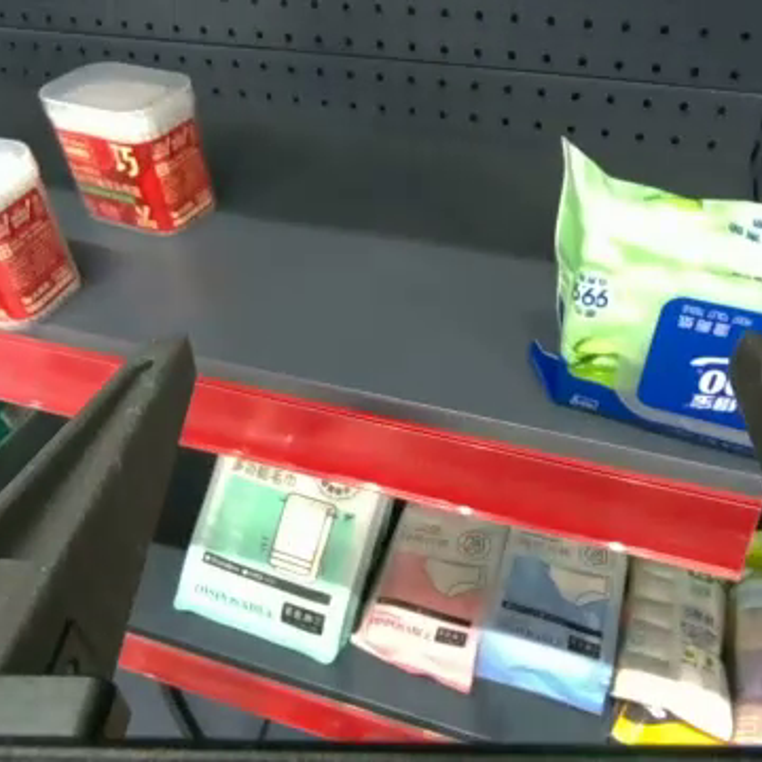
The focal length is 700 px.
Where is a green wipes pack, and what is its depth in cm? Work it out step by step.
Pixel: (286, 538)
Edges: (198, 526), (365, 581)
Apparent size = √((365 - 198)² + (581 - 526)²) = 176 px
Physical size ≈ 17.8 cm
Distance from the camera = focal length · physical size / apparent size = 700 · 17.8 / 176 = 70.8 cm
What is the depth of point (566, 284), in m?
0.287
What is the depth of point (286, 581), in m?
0.675
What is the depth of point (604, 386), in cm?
30.4
